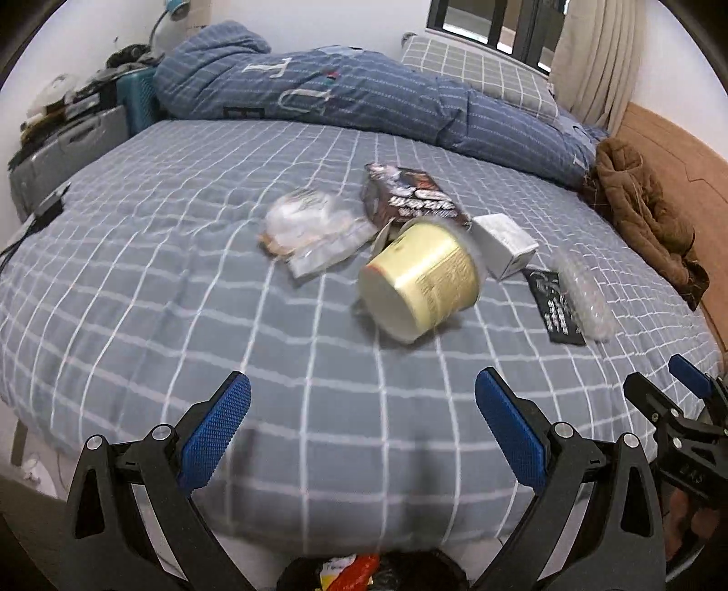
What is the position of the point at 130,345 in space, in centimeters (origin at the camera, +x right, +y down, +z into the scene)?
(-18.0, 3.7, 16.1)

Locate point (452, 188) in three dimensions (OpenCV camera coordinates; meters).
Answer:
(0.170, -0.204, 0.474)

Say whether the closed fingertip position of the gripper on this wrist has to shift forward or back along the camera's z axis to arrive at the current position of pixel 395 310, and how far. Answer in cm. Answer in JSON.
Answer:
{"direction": "forward", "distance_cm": 5.9}

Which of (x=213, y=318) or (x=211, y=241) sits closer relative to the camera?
(x=213, y=318)

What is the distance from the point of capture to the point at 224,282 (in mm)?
216

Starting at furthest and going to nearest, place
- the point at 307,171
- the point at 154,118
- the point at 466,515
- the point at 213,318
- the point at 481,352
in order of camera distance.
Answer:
the point at 154,118 > the point at 307,171 > the point at 481,352 > the point at 213,318 > the point at 466,515

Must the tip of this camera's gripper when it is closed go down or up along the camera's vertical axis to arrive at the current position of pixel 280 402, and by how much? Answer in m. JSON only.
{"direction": "down", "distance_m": 0.030}

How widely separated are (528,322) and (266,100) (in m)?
0.853

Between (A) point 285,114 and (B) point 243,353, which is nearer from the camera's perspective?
(B) point 243,353

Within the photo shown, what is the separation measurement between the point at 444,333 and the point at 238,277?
180mm

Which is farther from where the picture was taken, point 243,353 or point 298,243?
point 298,243

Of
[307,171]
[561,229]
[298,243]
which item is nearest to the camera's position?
[298,243]

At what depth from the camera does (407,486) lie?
0.140 metres

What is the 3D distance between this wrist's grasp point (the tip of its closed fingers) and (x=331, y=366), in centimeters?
6.1

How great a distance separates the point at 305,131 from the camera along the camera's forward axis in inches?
25.05

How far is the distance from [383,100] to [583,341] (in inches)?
28.42

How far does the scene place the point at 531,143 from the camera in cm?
66.2

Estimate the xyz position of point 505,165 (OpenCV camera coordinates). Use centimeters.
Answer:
(45.7, -42.2, 73.2)

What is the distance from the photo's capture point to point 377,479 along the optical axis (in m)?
0.140

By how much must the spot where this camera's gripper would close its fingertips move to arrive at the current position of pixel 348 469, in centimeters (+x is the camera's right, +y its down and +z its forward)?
(-0.7, 6.5, 1.1)

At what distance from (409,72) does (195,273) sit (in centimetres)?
78.3

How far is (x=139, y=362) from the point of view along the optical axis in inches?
6.08

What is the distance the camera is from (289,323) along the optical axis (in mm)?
208

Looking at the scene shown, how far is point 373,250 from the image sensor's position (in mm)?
267

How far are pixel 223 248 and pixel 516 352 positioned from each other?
0.287 meters

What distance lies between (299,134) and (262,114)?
0.700 feet

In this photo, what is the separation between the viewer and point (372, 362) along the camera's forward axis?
196mm
